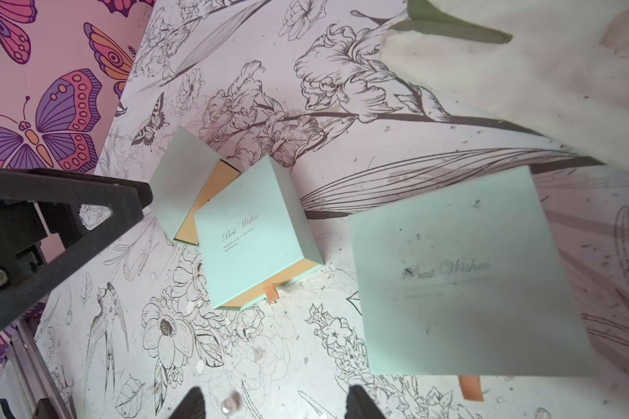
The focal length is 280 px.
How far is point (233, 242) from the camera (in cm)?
23.4
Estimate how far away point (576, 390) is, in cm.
13.8
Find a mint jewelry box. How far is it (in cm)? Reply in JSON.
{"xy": [258, 246], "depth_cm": 21.9}
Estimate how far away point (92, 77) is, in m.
0.538
